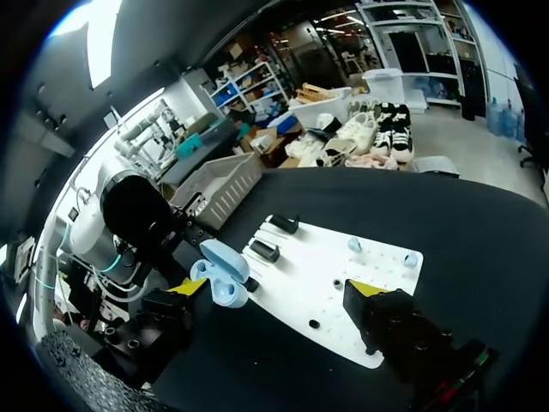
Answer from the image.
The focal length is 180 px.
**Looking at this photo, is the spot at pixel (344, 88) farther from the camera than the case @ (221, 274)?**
yep

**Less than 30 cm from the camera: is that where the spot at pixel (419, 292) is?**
yep

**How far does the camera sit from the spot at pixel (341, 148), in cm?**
75.7

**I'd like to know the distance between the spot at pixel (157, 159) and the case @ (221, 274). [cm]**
379.8

